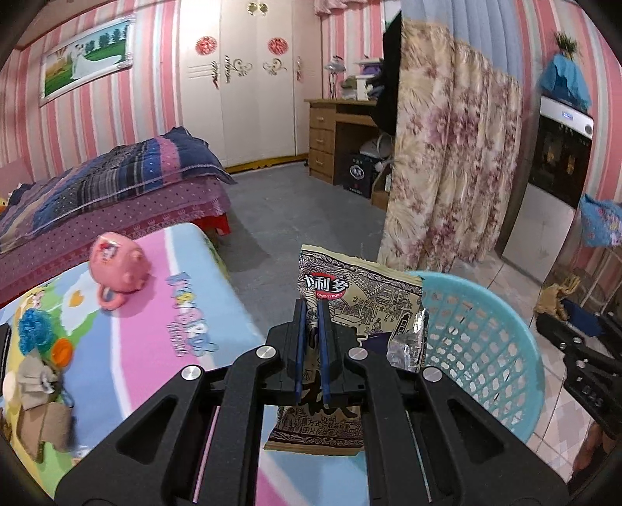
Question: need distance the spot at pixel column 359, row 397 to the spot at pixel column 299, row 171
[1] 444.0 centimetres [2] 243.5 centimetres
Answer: 2

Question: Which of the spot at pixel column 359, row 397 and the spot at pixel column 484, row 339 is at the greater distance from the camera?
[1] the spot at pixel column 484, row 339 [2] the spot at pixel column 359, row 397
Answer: 1

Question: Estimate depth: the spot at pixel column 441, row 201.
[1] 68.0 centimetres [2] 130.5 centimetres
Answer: 1

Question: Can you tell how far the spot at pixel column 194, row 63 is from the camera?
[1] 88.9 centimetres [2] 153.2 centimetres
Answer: 2

